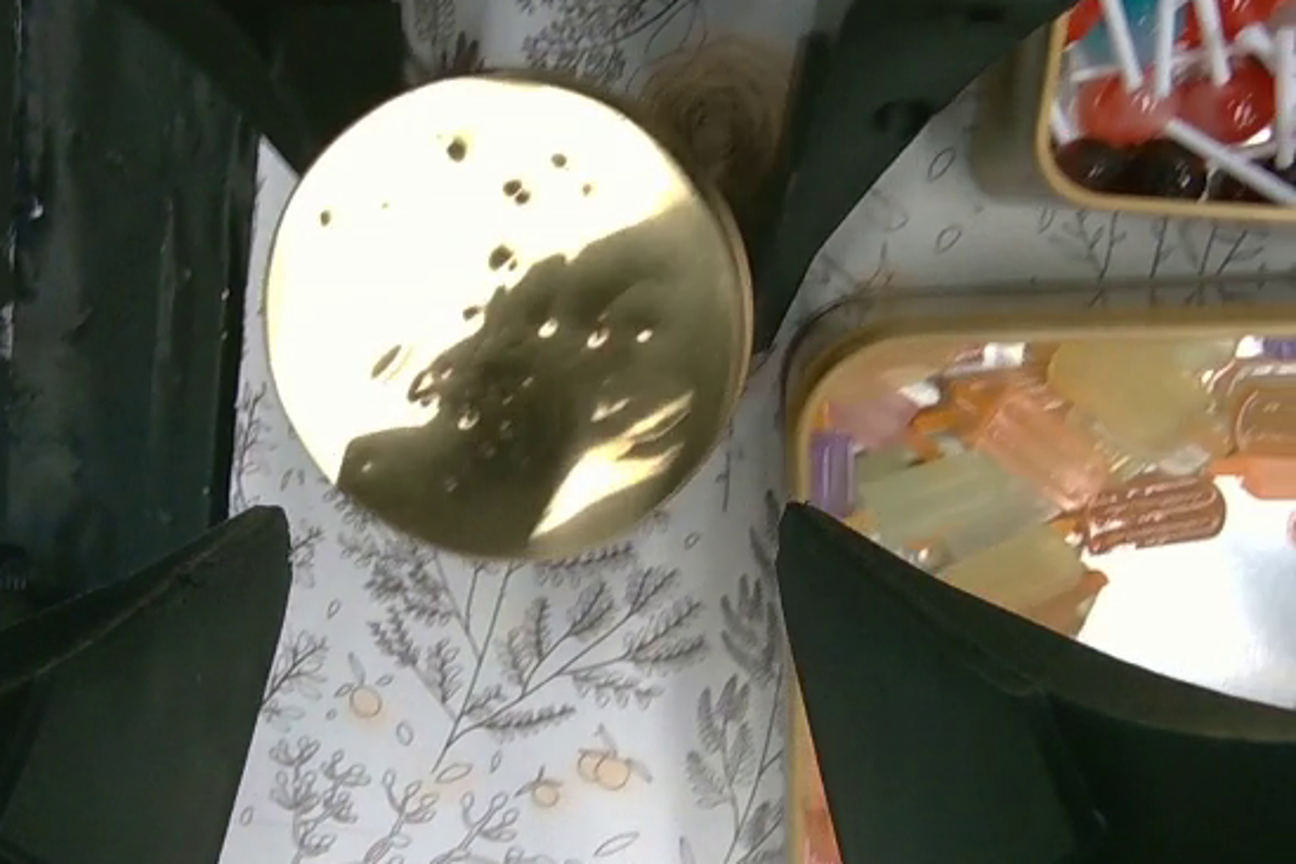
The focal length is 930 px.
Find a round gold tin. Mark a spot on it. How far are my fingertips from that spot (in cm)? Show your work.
Where the fingertips would meet: pixel (532, 528), depth ≈ 14.9 cm
Round gold tin: pixel (506, 317), depth ≈ 15.1 cm
Forward = object depth - fingertip depth = 15.1 - 14.9 = 0.2 cm
Right of the fingertips ≈ -0.4 cm
Down from the fingertips ≈ -3.4 cm
Distance = √(forward² + right² + down²) = √(0.2² + (-0.4)² + (-3.4)²) = 3.4 cm
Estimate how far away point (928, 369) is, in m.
0.192
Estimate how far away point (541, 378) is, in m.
0.152
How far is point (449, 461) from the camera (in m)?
0.158
